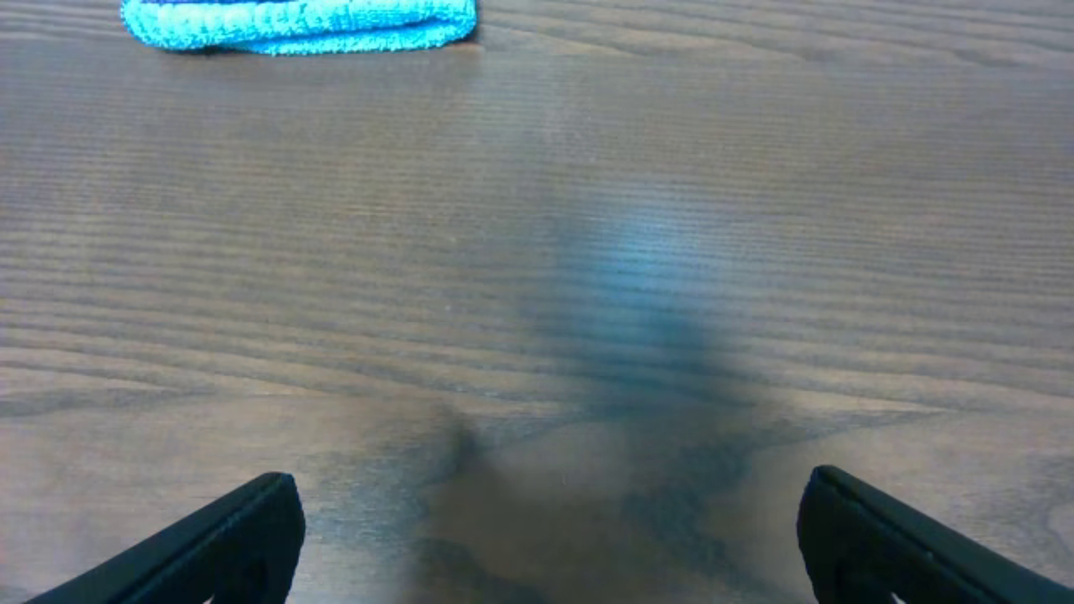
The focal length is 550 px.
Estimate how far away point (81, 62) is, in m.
0.263
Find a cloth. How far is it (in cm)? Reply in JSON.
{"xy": [262, 26], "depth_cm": 25.1}
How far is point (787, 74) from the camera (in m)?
0.263
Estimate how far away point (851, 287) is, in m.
0.207
